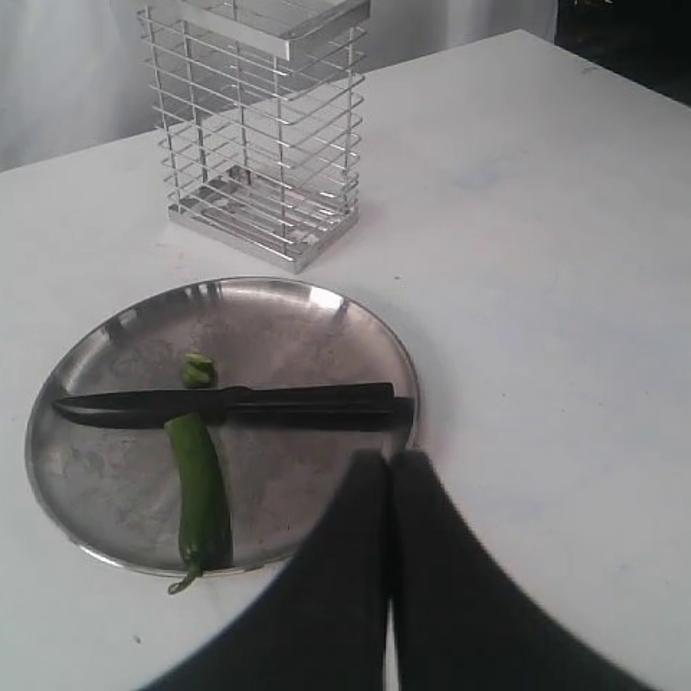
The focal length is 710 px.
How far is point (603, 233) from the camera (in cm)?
66.8
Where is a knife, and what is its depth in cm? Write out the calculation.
Position in the image: (343, 403)
Opposite edges: (58, 412), (395, 405)
Apparent size = √((395 - 58)² + (412 - 405)²) = 337 px
Actual size ≈ 22.9 cm
Distance = focal length · actual size / apparent size = 710 · 22.9 / 337 = 48.2 cm
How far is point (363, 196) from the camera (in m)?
0.718
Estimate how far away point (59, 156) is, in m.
0.828
